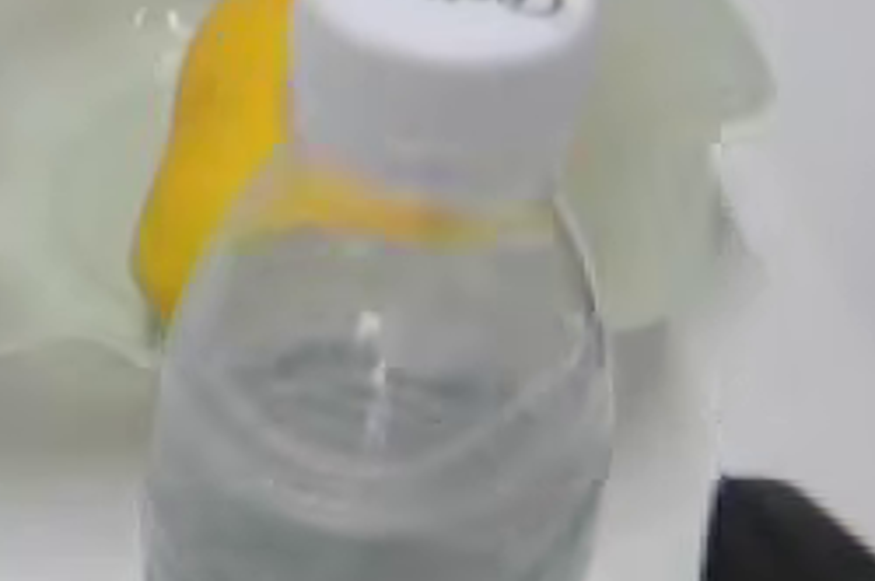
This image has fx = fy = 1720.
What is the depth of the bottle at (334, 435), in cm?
21.0
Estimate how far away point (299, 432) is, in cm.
19.7
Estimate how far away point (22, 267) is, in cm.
37.2
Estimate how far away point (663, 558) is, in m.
0.33
